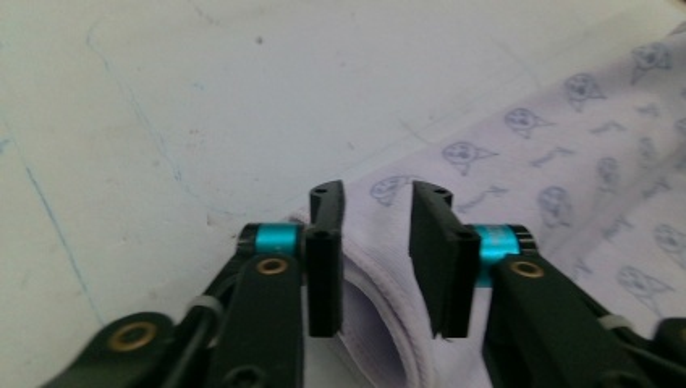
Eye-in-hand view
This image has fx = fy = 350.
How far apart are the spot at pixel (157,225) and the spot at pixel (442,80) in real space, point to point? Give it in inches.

roughly 8.3 inches

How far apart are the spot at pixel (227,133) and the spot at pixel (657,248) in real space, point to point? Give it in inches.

roughly 10.6 inches

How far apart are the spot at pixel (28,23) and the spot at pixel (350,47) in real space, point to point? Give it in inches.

roughly 7.6 inches

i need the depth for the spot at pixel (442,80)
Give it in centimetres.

roughly 25.8 centimetres

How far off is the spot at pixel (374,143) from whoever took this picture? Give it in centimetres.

roughly 21.1 centimetres

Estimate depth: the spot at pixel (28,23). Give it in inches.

roughly 7.9 inches

